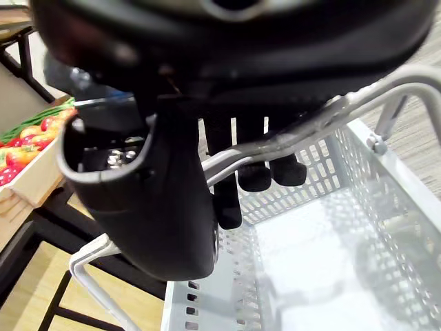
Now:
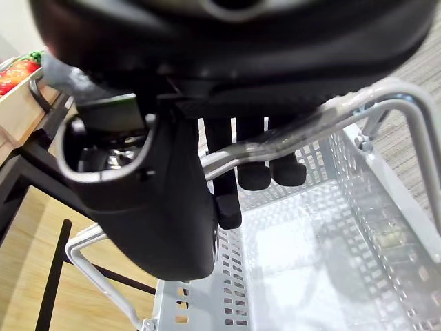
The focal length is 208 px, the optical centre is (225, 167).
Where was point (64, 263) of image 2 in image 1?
[56, 316]
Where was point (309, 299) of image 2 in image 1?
out of view
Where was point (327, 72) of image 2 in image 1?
on the gripper
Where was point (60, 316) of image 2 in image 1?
out of view
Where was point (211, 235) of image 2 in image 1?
on the gripper
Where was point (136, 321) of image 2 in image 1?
out of view
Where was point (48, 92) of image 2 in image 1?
hidden
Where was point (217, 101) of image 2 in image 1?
on the gripper
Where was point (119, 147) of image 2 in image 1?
on the gripper
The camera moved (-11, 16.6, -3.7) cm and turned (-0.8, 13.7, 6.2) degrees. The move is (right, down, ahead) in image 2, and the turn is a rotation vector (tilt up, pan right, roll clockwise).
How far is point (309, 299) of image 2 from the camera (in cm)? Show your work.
In image 1: out of view, so can't triangulate
Estimated depth ≈ 29.4 cm
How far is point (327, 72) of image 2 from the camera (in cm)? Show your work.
In image 1: it moves with the camera, so can't triangulate
Estimated depth ≈ 5.1 cm
